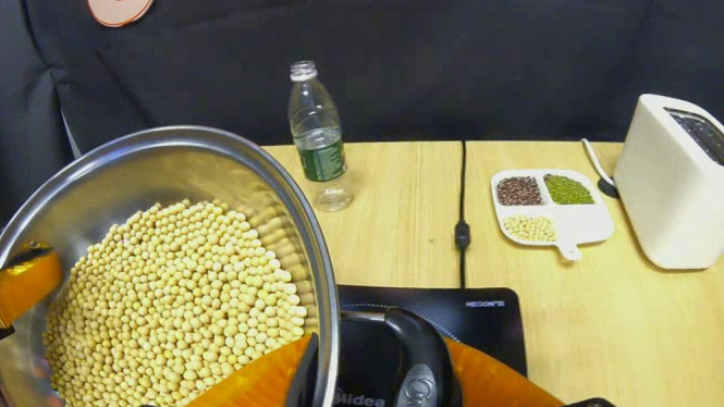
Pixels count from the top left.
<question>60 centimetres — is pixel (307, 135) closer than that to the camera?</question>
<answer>Yes.</answer>
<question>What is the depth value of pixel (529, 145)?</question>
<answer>Approx. 59.4 centimetres.</answer>
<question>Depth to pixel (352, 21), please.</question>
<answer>Approx. 54.5 centimetres.</answer>
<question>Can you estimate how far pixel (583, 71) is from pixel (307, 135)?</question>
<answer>Approx. 54.2 centimetres.</answer>
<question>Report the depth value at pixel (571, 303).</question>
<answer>Approx. 32.4 centimetres.</answer>
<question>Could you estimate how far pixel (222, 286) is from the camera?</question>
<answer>Approx. 20.8 centimetres.</answer>
